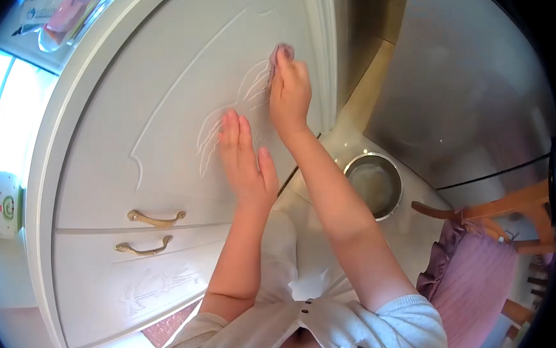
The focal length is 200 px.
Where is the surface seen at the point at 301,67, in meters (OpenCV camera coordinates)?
(0.040, -0.169, 0.282)

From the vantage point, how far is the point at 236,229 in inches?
12.58

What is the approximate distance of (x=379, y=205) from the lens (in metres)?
0.736

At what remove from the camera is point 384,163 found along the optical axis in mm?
722

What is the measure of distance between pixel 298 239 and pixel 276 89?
0.674 m

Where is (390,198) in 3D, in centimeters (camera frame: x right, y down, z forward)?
(45.8, 9.3, 70.9)

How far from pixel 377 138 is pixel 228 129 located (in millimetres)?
741

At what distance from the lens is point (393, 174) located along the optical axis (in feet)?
2.298

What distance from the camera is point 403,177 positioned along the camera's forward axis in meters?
0.740

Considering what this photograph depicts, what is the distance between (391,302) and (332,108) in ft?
2.046

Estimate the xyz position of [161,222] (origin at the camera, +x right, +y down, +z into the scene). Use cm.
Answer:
(-17.1, 7.0, 24.9)

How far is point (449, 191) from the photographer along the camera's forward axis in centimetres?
69.1

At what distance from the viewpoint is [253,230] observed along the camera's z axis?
31.7 centimetres

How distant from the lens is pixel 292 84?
0.279 metres

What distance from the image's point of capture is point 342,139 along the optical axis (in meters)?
0.837
